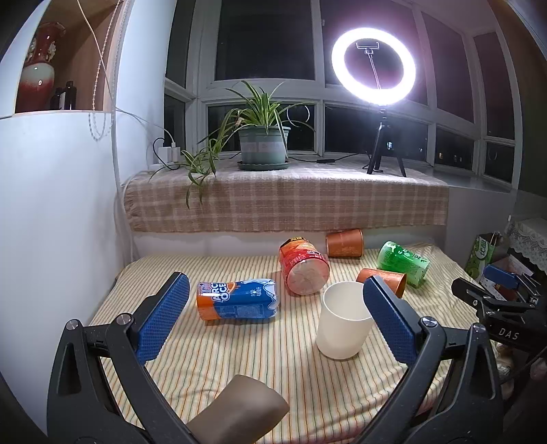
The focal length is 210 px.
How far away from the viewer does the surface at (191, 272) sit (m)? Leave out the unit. 0.441
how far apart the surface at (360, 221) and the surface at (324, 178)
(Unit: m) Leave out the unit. 0.148
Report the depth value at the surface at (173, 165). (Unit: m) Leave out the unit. 0.641
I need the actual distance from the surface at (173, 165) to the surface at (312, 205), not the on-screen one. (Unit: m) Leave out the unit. 0.482
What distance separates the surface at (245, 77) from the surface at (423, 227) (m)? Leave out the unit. 1.158
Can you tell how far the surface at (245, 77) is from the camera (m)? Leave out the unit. 1.016
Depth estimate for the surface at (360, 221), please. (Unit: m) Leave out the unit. 0.503
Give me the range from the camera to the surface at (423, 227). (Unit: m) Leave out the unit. 0.528
